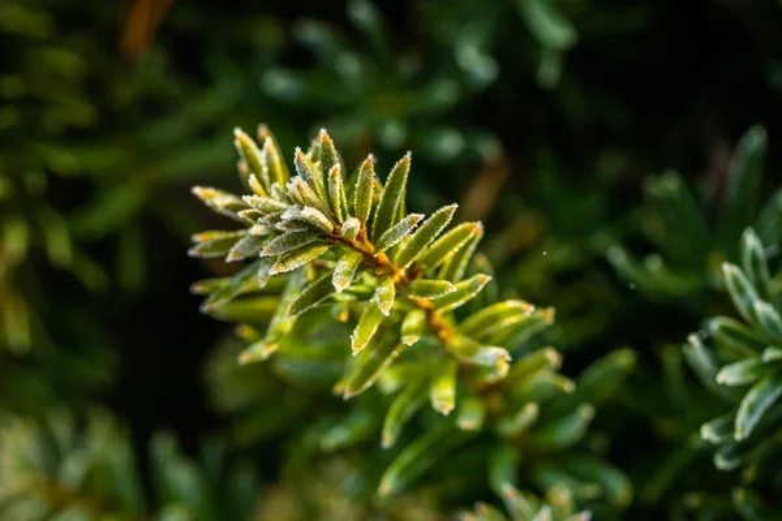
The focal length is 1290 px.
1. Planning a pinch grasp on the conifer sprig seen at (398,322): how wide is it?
I'd estimate 0.042 m.
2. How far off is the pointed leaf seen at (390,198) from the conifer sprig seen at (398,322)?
Straight line: 0.024 m.
